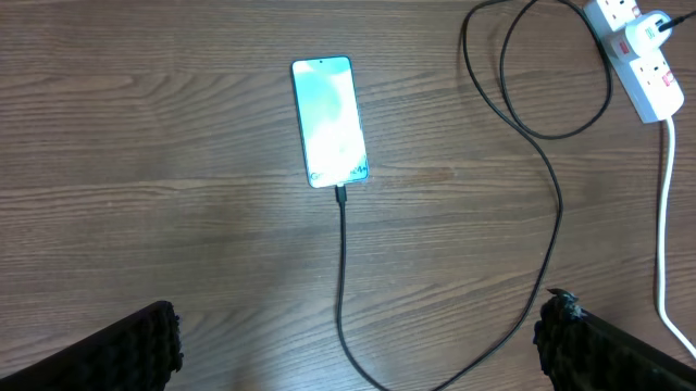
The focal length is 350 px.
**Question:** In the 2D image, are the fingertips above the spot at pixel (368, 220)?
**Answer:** No.

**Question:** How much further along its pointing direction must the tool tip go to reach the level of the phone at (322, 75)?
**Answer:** 0.387 metres.

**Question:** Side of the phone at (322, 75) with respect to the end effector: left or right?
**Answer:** Left.

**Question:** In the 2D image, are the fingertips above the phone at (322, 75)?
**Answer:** No.

